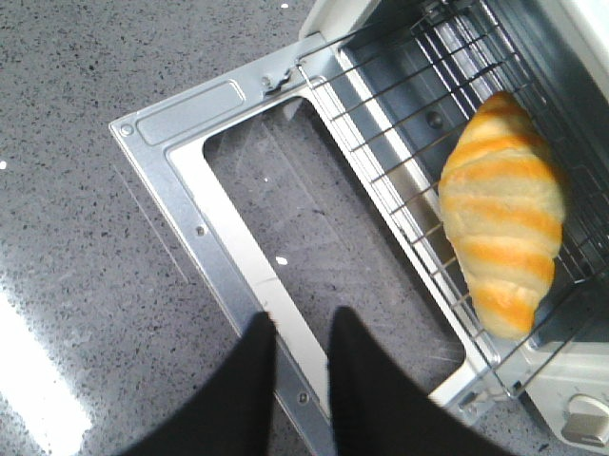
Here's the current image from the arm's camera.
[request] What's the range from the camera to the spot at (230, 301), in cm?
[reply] Around 27.5 cm.
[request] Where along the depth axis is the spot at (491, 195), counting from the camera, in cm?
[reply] 26.7 cm, roughly.
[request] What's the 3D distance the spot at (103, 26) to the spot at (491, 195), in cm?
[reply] Somewhere around 27.9 cm.
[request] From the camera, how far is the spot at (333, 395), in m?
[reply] I'd estimate 0.107 m.
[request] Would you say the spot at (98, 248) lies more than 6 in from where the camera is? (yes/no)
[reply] Yes
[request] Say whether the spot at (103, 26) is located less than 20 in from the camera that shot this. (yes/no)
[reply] Yes
